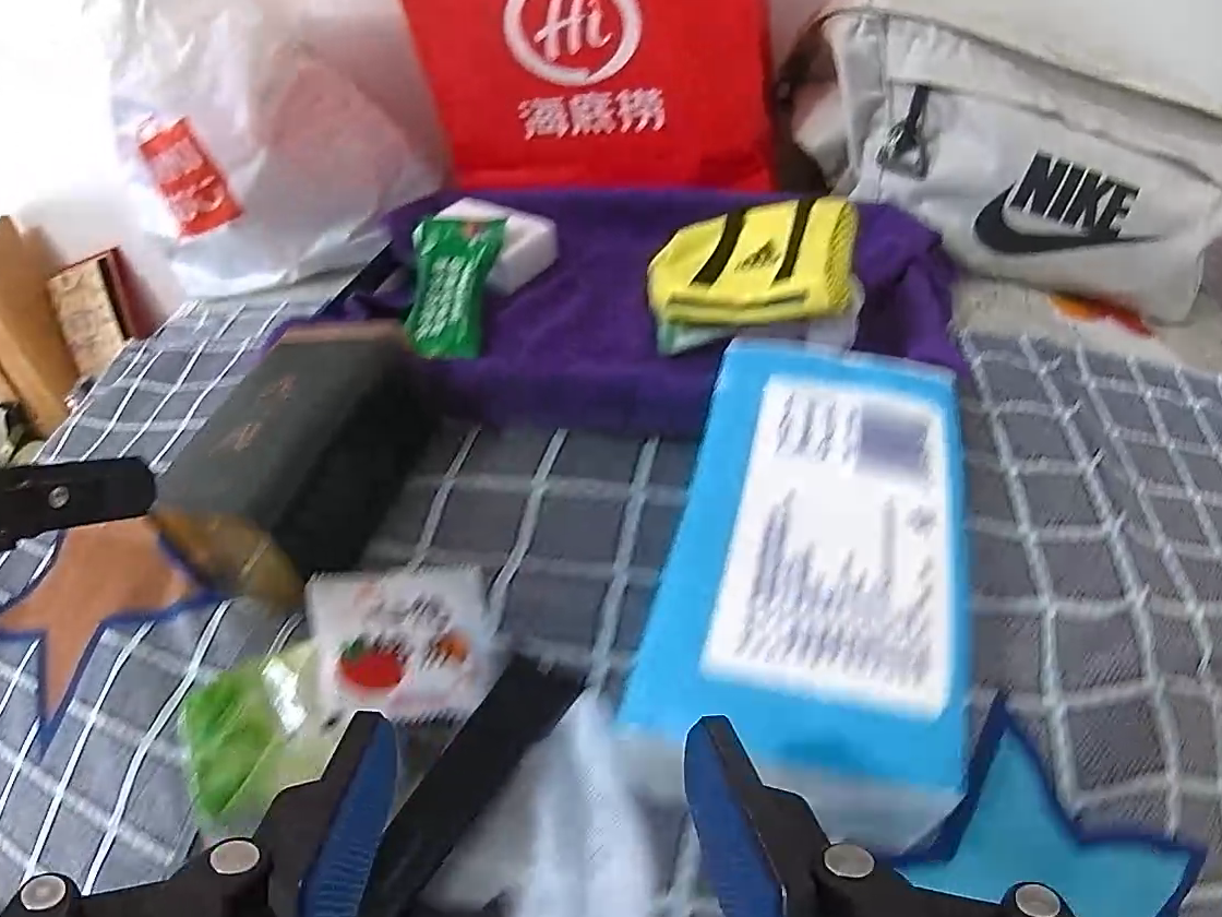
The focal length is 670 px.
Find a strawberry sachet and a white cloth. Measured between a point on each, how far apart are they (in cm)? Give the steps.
Strawberry sachet: at (406, 645), depth: about 22.5 cm
White cloth: at (580, 864), depth: about 18.6 cm
Gap across the image: about 8.4 cm
Depth gap = 22.5 - 18.6 = 3.9 cm
Total distance = sqrt(gap across the image^2 + depth gap^2) = sqrt(8.4^2 + 3.9^2) = 9.3 cm
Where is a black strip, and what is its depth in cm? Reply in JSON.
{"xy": [471, 798], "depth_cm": 20.6}
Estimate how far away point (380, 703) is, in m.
0.209
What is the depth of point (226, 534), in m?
0.236
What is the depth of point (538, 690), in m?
0.228
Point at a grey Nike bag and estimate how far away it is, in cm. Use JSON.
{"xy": [1039, 154], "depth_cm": 26.1}
